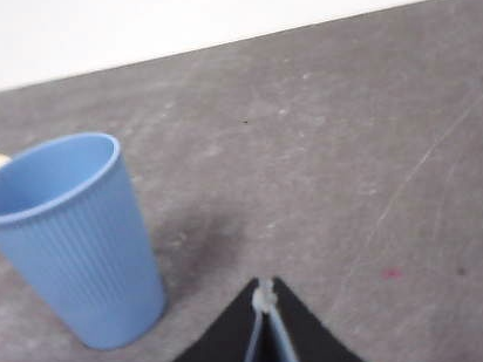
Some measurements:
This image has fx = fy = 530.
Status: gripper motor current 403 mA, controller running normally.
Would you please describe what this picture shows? A light blue ribbed cup stands on a worn, dark grey surface with scratches and small marks, with a pale area behind it and the tip of a gripper at the bottom edge.
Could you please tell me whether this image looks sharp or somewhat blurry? The image looks somewhat blurry.
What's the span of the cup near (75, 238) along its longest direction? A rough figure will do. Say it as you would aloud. Twelve centimetres.
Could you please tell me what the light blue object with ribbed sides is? It appears to be a cup.
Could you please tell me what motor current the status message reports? The reported gripper motor current is 403 mA.
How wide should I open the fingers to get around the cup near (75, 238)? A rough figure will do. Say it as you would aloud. Seven centimetres.
